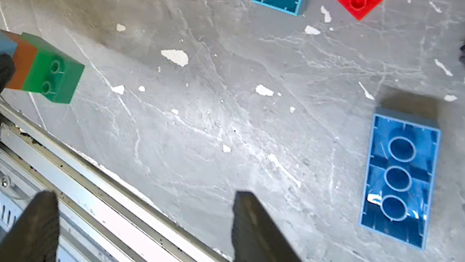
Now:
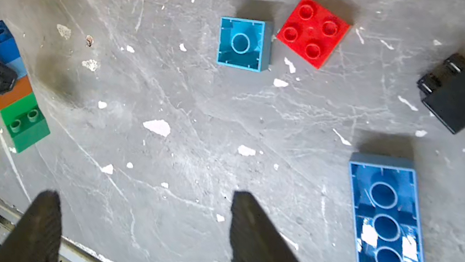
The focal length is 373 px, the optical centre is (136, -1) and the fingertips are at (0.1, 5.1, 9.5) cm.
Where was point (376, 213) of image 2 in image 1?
[389, 165]
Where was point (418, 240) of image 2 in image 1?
[427, 194]
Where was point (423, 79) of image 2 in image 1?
out of view
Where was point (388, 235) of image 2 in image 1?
[398, 185]
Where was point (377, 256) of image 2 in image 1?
[382, 203]
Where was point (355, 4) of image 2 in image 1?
out of view
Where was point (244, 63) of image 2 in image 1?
[281, 4]
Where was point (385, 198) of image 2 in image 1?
[402, 152]
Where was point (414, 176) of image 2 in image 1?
[438, 136]
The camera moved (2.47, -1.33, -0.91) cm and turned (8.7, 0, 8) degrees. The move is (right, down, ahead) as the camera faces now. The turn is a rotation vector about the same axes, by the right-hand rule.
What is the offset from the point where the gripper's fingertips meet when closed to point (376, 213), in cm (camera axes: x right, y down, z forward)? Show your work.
Match in image 1: (389, 165)
Lens distortion: small
Without the rotation = (389, 165) rotated by (-8.7, 0, -8) degrees = (435, 197)
Disparity in x = 435 - 376 = 59 px
Pixels from centre = 435 - 136 = 299 px
Depth = (focal length × move right - pixels from centre × move ahead) / disparity = (373 × 2.47 - 299 × (-0.91)) / 59 = (921.31 - (-272.09)) / 59 = 1193.4 / 59 = 20.2 cm
Right of the camera ≈ 13.0 cm
Down from the camera ≈ 10.8 cm
Offset = (right, down, depth) - fingertips = (13.0, 10.8, 20.2) - (0.1, 5.1, 9.5) = (12.9, 5.7, 10.7) cm
Is that point where the fingertips would close? no
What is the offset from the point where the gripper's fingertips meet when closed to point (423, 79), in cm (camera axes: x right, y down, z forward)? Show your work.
Match in image 1: out of view, so can't triangulate
Depth ≈ 21.0 cm
Right of the camera ≈ 16.1 cm
Down from the camera ≈ 4.2 cm
Offset = (right, down, depth) - fingertips = (16.1, 4.2, 21.0) - (0.1, 5.1, 9.5) = (16.0, -0.9, 11.5) cm
Is that point where the fingertips would close? no
